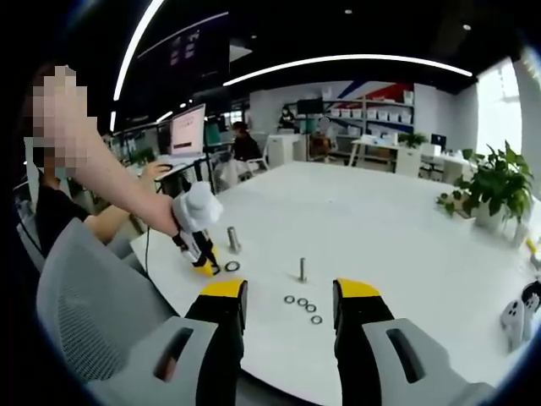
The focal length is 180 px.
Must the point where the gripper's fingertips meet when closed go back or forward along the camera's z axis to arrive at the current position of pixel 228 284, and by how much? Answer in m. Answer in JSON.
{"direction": "back", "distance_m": 0.032}

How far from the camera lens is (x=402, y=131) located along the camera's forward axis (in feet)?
12.929

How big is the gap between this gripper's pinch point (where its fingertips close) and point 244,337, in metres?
0.198

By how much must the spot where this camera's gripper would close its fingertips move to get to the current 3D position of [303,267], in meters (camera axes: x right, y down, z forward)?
(0.025, 0.064, 0.186)

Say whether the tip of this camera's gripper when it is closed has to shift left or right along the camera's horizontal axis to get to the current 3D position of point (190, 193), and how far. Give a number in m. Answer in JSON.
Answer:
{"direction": "left", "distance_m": 0.155}

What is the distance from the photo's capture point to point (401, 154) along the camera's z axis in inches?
91.99

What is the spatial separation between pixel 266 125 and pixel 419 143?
528.5 centimetres

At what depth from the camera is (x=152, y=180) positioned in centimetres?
55.1

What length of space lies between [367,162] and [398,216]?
433.0cm

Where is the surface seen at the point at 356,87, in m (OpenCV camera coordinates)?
(2.266, -3.584, 4.387)

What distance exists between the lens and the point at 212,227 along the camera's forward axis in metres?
0.534

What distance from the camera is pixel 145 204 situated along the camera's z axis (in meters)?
0.229

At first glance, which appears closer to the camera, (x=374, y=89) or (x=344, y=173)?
(x=344, y=173)

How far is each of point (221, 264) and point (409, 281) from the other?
1.388 feet

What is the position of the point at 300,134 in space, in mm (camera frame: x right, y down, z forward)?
(429, -1720, 4240)

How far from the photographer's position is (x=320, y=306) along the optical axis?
10.72 inches

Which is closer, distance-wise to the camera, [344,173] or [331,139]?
[344,173]

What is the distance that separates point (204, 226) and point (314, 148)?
4451 mm

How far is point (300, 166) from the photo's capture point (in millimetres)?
1197

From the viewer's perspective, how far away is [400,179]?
87.3 cm

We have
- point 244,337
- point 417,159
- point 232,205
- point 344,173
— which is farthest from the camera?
point 417,159

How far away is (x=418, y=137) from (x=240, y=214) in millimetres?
3353

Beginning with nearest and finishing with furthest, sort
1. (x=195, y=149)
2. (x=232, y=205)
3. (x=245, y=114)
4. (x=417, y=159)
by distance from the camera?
(x=232, y=205) → (x=195, y=149) → (x=417, y=159) → (x=245, y=114)

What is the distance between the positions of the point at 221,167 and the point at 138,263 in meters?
2.525

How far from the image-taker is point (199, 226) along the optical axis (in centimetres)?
27.1

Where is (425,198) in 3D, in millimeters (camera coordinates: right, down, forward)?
(655, -20, 634)

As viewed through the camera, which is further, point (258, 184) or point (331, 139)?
point (331, 139)
